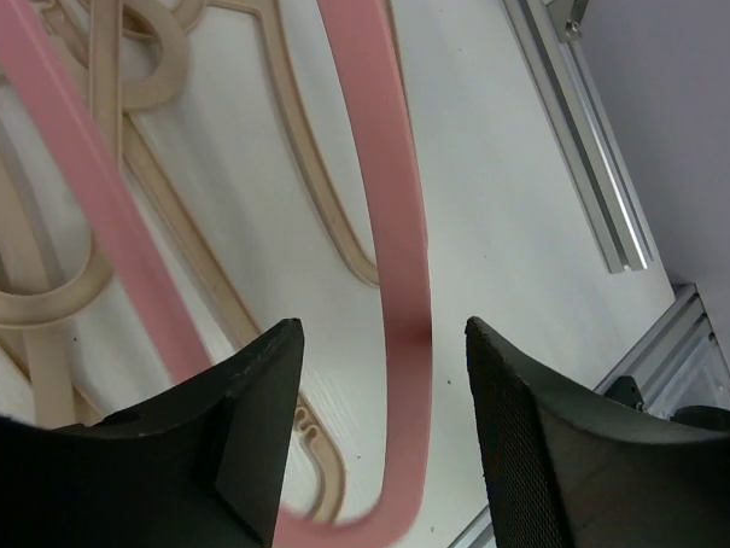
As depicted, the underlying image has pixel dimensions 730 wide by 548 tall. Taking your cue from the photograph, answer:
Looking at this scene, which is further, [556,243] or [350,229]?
[556,243]

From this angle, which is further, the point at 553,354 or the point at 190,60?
the point at 553,354

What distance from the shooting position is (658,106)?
21.52 inches

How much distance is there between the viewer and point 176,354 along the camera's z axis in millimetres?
265

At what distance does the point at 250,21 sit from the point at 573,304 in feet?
1.266

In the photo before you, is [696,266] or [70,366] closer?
[70,366]

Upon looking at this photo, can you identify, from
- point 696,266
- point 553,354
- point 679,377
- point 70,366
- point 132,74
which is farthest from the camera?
point 696,266

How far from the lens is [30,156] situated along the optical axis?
246mm

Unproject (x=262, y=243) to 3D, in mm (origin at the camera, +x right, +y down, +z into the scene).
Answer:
(-66, -20, 307)

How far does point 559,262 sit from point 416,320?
372 millimetres

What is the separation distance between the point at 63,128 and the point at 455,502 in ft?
1.165

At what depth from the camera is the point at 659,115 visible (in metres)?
0.550

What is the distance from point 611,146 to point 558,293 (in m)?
0.173

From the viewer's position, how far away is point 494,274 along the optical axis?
41.6 centimetres

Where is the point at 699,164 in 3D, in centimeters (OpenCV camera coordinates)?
(39.7, -12.9, 54.2)

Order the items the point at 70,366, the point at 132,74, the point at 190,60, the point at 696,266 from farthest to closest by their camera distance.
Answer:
the point at 696,266 → the point at 190,60 → the point at 132,74 → the point at 70,366

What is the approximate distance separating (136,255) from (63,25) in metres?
0.134

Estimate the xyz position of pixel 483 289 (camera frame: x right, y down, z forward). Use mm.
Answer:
(103, 13, 407)

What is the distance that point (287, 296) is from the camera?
31.1 centimetres

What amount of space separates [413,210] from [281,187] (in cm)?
20.4

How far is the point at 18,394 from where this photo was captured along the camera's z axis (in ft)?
0.755

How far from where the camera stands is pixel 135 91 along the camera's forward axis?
0.267 metres

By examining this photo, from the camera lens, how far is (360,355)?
334mm
